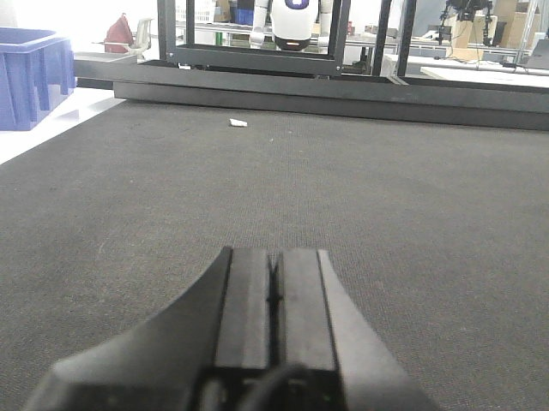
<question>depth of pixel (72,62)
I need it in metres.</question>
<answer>Maybe 0.983 m.</answer>
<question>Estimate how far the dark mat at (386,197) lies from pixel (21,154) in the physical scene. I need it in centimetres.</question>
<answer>I get 51.2 cm.</answer>
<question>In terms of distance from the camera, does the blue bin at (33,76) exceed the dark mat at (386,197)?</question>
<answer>yes</answer>
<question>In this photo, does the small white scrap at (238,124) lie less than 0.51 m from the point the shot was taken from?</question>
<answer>no</answer>
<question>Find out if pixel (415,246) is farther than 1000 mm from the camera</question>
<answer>no</answer>
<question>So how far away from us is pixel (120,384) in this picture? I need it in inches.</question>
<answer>Roughly 2.4 in from the viewpoint.</answer>
